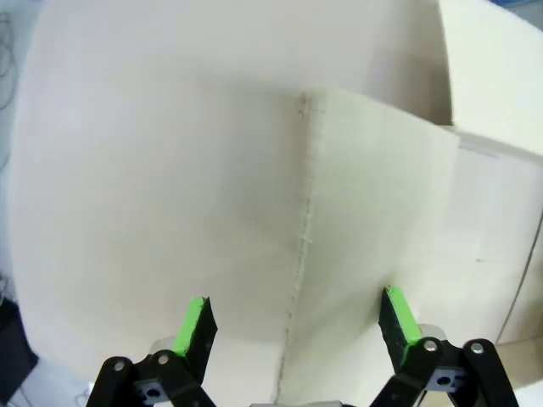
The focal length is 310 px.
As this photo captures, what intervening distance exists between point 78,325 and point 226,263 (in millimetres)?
228

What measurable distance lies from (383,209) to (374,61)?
0.572ft

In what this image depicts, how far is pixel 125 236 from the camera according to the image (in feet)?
0.948

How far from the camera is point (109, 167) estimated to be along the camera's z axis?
0.272m

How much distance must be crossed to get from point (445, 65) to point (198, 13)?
23.8 cm

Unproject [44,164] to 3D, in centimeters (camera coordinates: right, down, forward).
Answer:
(-25.0, -4.9, 27.2)

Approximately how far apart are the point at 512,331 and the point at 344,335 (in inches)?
14.16

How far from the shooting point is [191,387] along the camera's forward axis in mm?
78

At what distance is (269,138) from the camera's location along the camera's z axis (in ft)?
0.866

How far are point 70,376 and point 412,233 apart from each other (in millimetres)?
510

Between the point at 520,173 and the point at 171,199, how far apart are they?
0.369 m

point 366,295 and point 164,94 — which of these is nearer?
point 366,295

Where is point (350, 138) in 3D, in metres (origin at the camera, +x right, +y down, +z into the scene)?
(0.034, -0.030, 0.129)

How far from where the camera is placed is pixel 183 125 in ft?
0.861

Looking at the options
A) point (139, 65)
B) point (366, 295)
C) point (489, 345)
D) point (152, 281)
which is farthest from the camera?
point (152, 281)

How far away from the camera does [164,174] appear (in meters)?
0.273

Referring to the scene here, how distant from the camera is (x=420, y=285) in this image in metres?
0.158

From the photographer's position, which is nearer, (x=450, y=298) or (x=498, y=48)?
(x=498, y=48)

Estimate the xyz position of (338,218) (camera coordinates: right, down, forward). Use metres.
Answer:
(0.028, 0.004, 0.129)

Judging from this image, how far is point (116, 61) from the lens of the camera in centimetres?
24.8

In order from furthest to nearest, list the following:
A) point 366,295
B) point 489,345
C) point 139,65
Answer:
point 139,65
point 366,295
point 489,345

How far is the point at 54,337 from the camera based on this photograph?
0.330 metres

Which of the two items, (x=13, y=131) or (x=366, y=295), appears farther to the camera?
(x=13, y=131)
